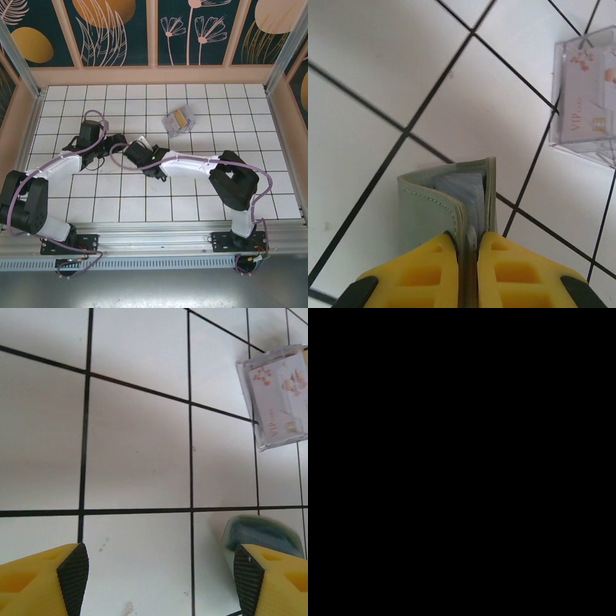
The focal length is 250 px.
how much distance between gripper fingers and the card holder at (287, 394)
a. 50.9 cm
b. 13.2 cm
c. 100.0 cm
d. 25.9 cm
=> d. 25.9 cm
